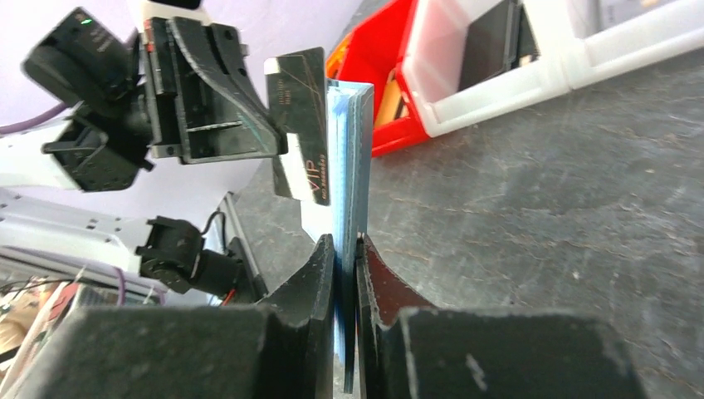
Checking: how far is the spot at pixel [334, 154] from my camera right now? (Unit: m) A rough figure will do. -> 0.10 m, roughly.
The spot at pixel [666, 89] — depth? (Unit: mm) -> I'd estimate 226 mm.
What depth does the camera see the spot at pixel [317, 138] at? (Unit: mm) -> That's 207 mm.
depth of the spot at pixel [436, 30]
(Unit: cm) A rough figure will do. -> It's about 36 cm away.
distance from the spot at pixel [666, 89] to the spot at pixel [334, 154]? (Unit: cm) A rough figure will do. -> Straight line: 25 cm.
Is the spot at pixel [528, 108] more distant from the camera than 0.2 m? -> yes
